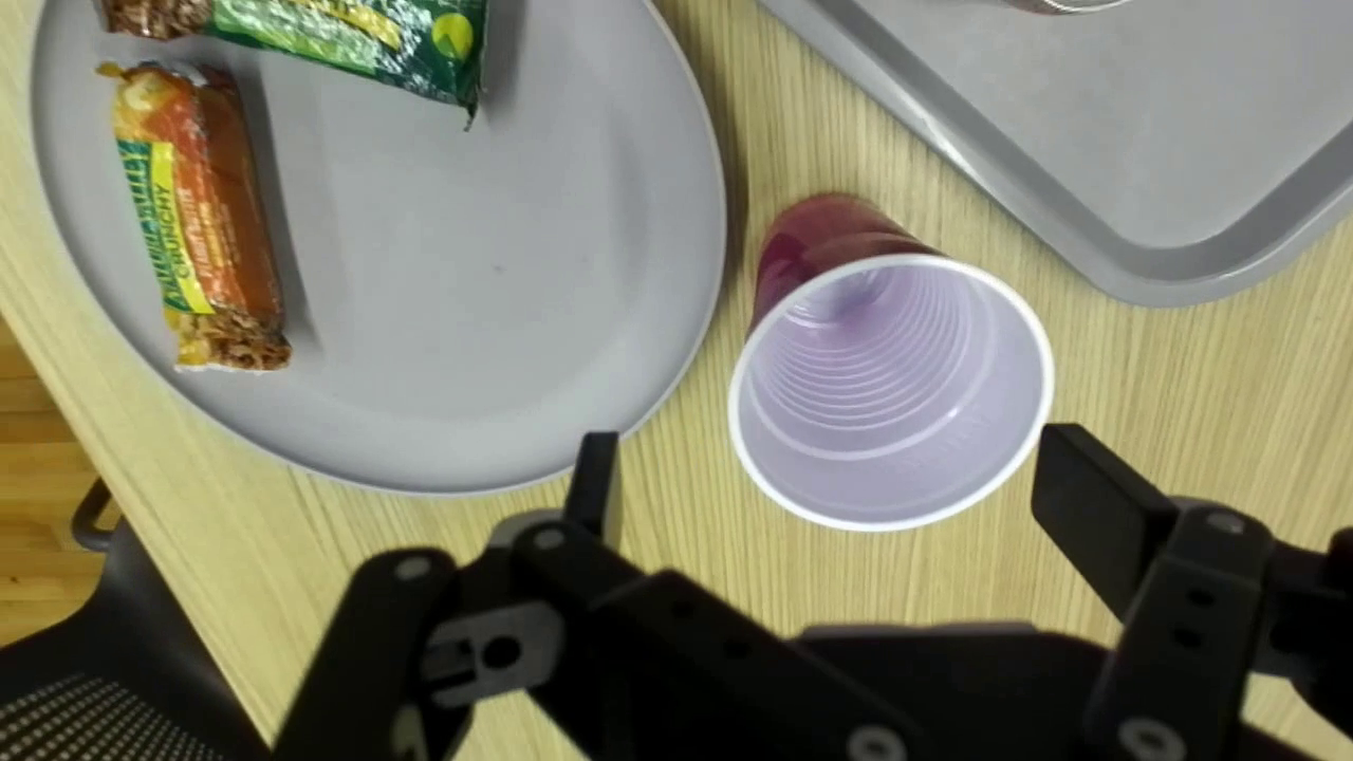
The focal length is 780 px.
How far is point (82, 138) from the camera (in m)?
0.295
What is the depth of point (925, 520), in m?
0.235
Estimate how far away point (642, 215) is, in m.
0.312
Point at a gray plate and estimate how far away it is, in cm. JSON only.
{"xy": [466, 284], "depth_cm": 32.9}
